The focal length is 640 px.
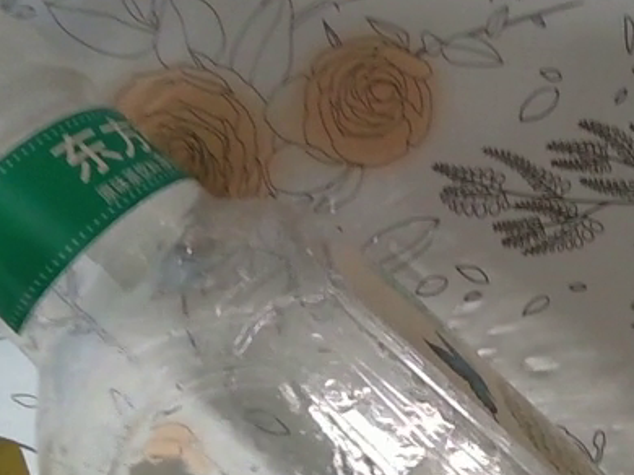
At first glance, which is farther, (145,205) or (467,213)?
(467,213)

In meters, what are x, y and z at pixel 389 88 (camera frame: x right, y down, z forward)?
(0.015, -0.030, 0.127)

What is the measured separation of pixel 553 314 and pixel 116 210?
86mm

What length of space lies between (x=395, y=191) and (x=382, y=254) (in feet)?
0.044

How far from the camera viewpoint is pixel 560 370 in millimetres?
128

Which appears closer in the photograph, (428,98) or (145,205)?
(145,205)

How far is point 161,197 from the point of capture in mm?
106

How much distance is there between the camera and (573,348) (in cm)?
12.7

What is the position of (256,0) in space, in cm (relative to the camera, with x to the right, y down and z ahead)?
(-1.2, -4.9, 13.0)

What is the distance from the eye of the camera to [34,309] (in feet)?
0.335

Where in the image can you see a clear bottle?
(299,435)

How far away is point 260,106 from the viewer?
0.132m

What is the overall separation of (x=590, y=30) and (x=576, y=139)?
2.1cm

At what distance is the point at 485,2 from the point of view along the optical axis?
122mm

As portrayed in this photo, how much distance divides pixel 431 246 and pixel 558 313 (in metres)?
0.029

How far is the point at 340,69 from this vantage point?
0.421 ft

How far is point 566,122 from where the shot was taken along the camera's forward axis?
0.122 metres
